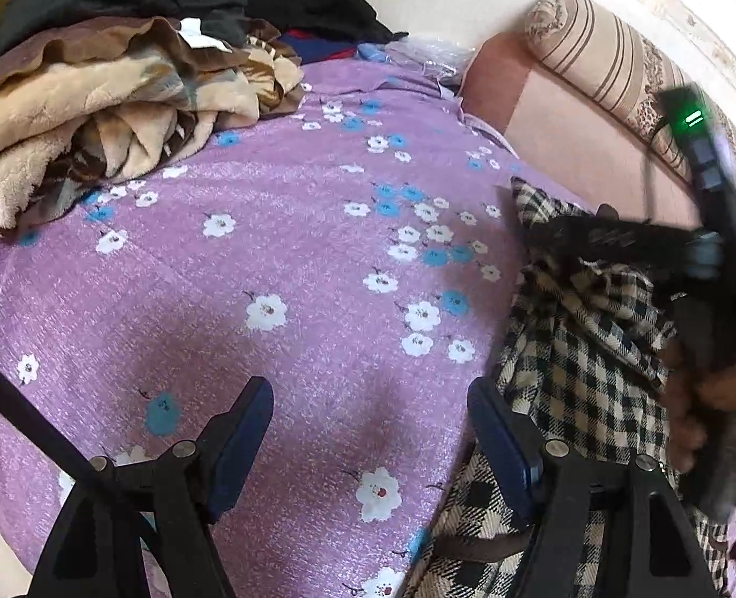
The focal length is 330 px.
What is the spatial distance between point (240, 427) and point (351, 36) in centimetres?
68.8

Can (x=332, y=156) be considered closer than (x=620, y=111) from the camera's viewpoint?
Yes

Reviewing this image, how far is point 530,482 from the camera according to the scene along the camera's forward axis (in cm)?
6.3

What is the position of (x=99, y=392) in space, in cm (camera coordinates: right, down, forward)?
(-14.1, 5.0, 12.4)

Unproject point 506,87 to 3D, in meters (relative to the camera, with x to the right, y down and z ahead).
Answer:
(0.248, -0.378, 0.460)

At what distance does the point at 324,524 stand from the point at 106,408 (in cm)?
12.3

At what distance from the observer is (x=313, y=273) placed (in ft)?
0.698

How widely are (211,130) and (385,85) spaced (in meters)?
0.294

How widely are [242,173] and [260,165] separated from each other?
0.069 ft

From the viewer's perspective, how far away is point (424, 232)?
271 mm

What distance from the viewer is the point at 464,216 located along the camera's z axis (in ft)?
1.005

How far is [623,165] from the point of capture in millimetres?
431

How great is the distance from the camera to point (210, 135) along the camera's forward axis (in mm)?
276

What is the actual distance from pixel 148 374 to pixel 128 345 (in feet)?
0.075

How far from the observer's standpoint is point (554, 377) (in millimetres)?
212

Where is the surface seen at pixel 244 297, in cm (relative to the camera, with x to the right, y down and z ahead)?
(-7.3, -0.1, 18.6)

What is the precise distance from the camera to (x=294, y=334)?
0.599 feet

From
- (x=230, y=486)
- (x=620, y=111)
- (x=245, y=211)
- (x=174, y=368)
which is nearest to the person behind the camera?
(x=230, y=486)

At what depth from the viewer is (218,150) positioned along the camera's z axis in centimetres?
26.6

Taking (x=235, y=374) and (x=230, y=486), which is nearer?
(x=230, y=486)

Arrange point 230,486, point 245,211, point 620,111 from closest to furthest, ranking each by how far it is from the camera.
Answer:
point 230,486
point 245,211
point 620,111

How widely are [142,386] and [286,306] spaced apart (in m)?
0.097

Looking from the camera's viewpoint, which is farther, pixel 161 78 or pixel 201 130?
pixel 201 130
